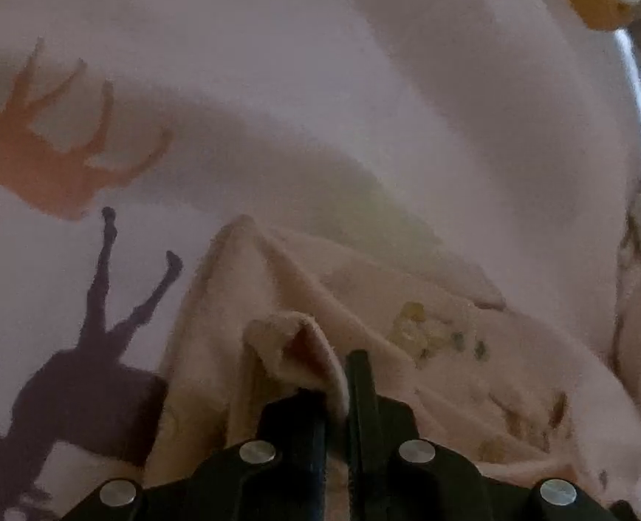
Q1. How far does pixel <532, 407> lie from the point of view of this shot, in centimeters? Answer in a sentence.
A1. The camera is separated from pixel <532, 407> by 23.5 cm.

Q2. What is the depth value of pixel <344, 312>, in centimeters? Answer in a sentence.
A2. From the viewpoint of this photo, pixel <344, 312> is 14.0 cm away.

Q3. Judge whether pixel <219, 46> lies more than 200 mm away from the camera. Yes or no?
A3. No.

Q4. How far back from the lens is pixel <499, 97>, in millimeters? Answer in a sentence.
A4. Relative to the camera, pixel <499, 97> sits at a depth of 245 mm.

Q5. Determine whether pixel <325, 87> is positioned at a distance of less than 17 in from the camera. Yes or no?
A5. Yes.

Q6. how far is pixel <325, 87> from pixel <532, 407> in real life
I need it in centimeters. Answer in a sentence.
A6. Pixel <532, 407> and pixel <325, 87> are 20.6 cm apart.

